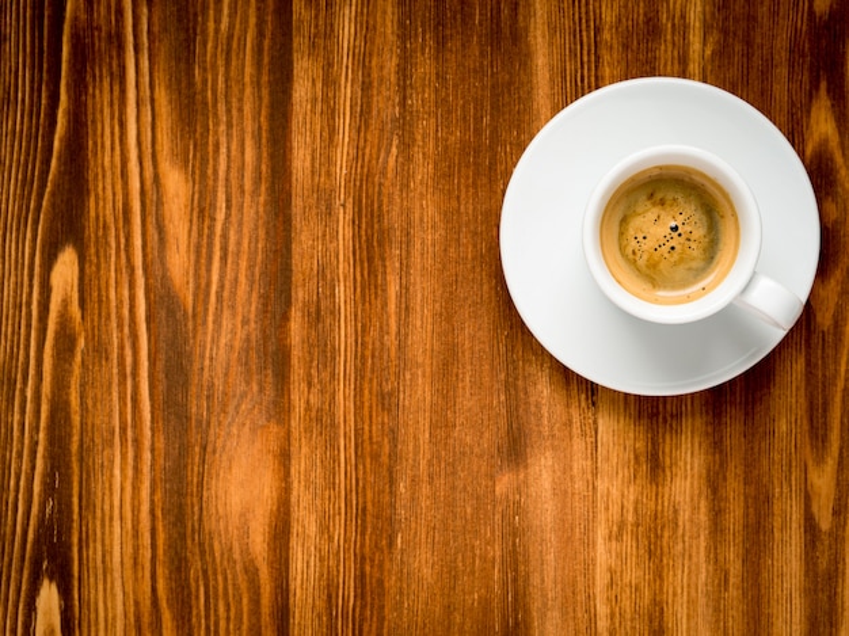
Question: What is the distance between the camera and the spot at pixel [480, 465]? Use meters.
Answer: ~0.494m.

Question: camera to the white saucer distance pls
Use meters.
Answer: ~0.470m.

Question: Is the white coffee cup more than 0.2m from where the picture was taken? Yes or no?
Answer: Yes.

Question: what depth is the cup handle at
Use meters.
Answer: ~0.430m.

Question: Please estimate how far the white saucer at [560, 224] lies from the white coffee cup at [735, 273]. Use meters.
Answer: ~0.069m.

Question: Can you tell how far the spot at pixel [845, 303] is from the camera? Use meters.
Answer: ~0.484m.

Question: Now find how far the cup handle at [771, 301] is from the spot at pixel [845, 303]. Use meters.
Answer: ~0.070m.

